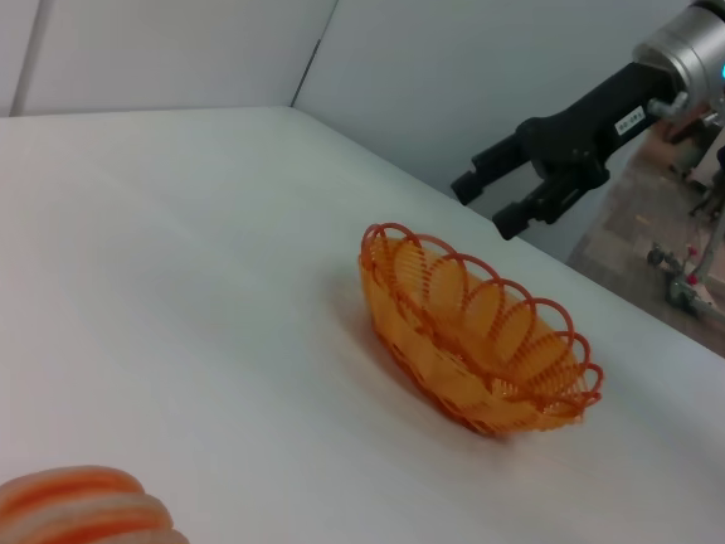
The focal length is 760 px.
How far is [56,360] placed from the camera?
0.327 metres

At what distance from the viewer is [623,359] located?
0.637m

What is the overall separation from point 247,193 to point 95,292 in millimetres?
223

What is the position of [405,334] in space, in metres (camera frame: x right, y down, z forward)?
(0.024, 0.035, 0.425)

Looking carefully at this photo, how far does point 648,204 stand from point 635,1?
428.6 cm

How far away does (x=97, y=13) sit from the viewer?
1.759 ft

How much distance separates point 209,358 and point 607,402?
305 mm

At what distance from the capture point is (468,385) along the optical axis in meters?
0.401

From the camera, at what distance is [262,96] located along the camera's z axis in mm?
809

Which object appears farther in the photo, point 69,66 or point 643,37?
point 643,37

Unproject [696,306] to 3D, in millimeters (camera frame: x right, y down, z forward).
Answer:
(1448, 150, 3352)

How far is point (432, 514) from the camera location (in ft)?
1.144

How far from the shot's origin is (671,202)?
481.9 cm

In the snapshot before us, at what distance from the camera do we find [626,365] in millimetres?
629

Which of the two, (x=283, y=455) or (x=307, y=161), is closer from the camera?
(x=283, y=455)

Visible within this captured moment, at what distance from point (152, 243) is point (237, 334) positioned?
88mm

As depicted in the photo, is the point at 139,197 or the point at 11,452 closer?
the point at 11,452
